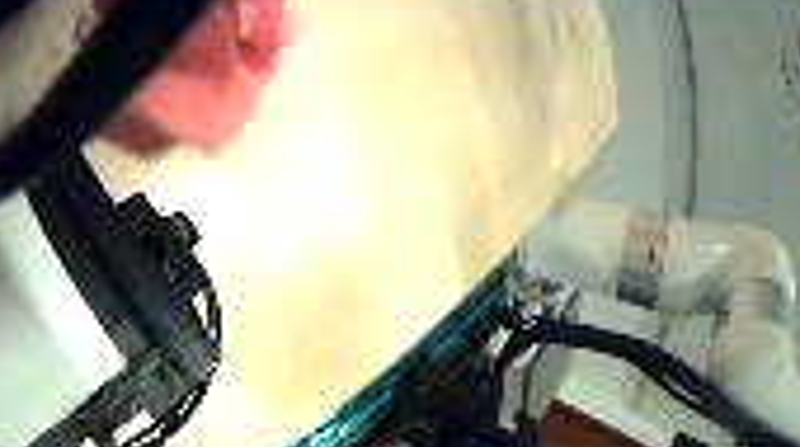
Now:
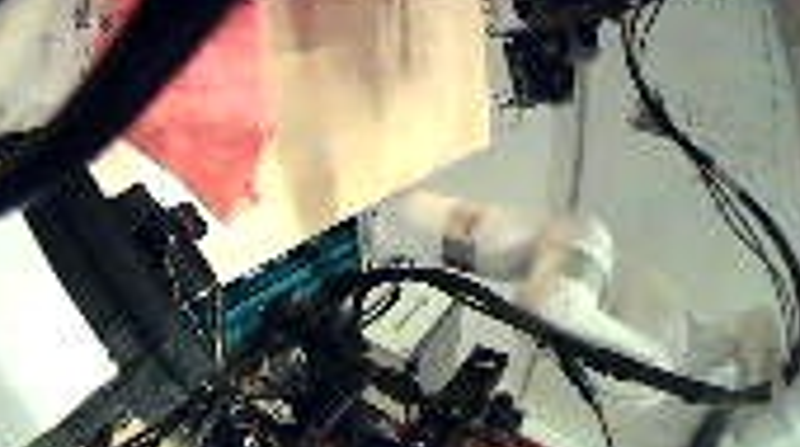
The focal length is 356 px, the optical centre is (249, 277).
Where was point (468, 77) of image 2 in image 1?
[596, 45]
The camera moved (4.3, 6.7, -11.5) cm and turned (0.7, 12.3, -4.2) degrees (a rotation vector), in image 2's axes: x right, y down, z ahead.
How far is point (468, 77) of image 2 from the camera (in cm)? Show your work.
In image 1: (596, 45)
Lens distortion: too large to triangulate
Depth ≈ 51.1 cm
